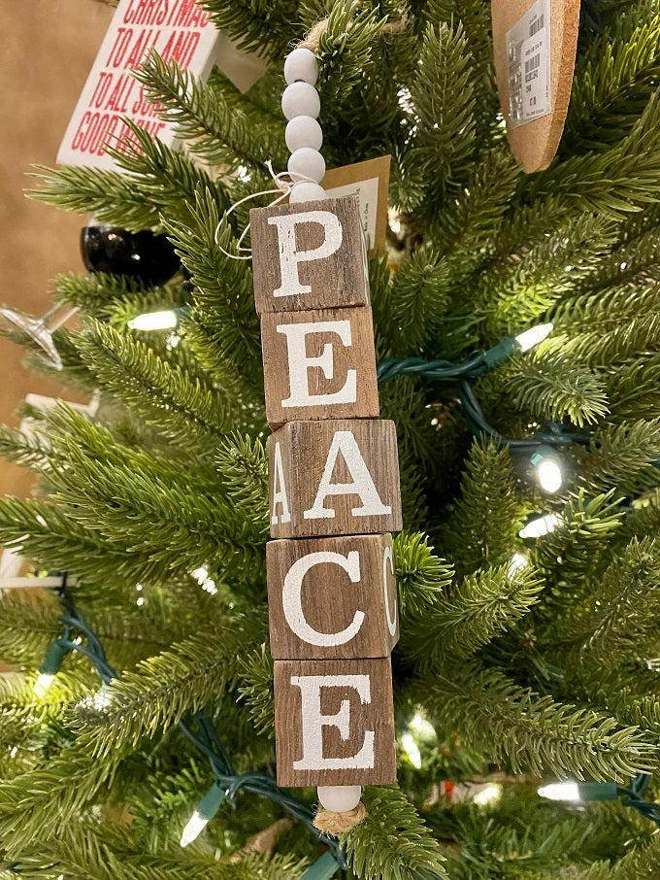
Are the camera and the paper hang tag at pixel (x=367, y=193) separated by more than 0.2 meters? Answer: Yep
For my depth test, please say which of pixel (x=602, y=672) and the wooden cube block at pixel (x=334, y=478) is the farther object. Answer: pixel (x=602, y=672)
